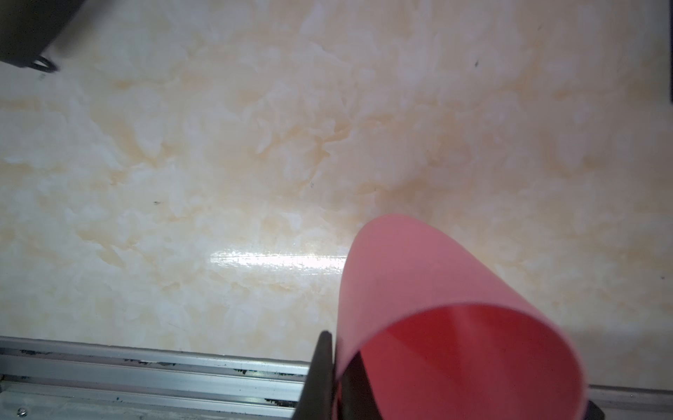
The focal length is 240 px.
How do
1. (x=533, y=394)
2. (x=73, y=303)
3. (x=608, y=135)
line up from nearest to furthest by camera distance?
(x=533, y=394), (x=608, y=135), (x=73, y=303)

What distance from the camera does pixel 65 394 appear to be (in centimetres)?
24.8

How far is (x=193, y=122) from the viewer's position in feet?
0.647

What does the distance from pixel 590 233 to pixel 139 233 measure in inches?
15.68

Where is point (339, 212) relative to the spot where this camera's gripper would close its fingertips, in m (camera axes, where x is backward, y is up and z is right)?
(-0.111, 0.049, 0.006)

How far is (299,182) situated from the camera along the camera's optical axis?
0.664 ft

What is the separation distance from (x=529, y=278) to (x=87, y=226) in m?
0.405

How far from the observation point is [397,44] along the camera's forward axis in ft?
0.594

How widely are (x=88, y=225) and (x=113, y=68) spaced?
0.133m

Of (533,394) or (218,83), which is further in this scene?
(218,83)

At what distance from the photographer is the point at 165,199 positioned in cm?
21.0

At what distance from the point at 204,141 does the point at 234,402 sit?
0.247 metres

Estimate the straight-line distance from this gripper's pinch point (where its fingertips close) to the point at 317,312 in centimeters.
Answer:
13.6

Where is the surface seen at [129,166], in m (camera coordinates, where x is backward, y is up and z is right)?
(-0.206, 0.037, -0.180)

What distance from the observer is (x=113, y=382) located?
244mm

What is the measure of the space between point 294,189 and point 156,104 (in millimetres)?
132

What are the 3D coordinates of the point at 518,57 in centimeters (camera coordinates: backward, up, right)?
(-17.9, 11.0, 14.0)

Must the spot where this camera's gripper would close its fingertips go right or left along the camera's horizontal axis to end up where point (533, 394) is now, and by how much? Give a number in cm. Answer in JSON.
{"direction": "right", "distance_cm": 8.2}

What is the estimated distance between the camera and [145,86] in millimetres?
193

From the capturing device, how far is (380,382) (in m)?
0.122

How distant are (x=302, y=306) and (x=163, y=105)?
0.666 feet

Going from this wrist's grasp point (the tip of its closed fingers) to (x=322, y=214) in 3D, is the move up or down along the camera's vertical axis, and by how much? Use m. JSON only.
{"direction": "up", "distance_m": 0.048}

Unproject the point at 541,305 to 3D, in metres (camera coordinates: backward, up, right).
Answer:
(-0.213, -0.080, 0.188)

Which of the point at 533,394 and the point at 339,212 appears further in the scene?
the point at 339,212

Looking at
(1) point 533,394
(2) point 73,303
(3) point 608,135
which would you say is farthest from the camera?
(2) point 73,303

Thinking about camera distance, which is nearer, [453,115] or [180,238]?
[453,115]

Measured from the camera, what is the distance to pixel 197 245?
0.709 ft
